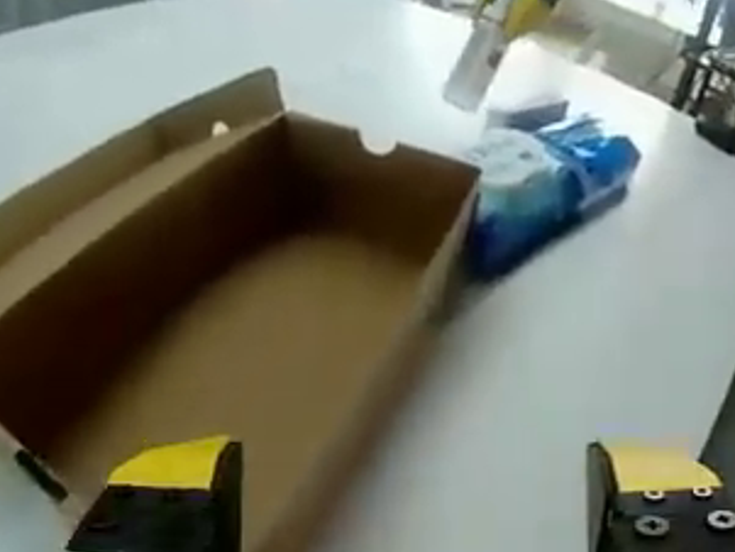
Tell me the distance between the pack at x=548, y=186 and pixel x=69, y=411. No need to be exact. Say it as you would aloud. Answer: Three hundred seventy-six millimetres
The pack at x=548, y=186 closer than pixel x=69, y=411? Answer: No
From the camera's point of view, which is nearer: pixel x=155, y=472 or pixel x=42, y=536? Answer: Pixel x=155, y=472
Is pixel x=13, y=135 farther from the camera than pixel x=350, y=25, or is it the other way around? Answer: Pixel x=350, y=25
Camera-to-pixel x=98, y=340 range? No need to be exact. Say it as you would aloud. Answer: Two hundred sixty-one millimetres
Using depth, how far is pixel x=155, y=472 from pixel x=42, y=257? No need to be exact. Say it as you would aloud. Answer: Two hundred ninety-three millimetres
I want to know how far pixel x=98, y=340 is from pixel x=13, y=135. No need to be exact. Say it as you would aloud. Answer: Three hundred seventy-eight millimetres
